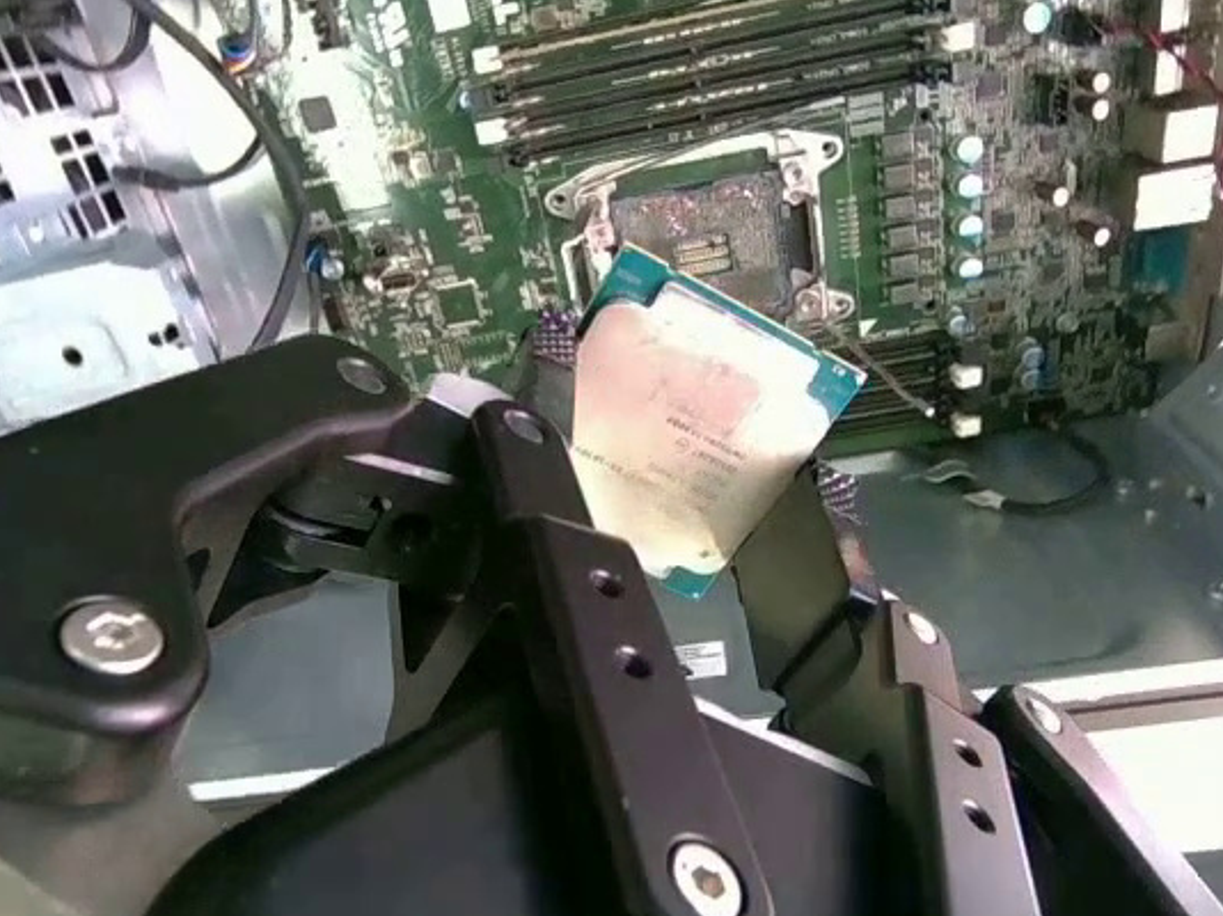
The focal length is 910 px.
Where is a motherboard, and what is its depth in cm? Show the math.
Pixel: (940, 166)
Edges: (312, 207), (1210, 207)
Size in the image = 1210 − 312 = 898 px
Real size ≈ 29.8 cm
Distance from the camera = focal length × real size / size in the image = 910 × 29.8 / 898 = 30.2 cm
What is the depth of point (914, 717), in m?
0.096
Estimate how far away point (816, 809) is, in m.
0.084
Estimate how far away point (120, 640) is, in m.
0.063
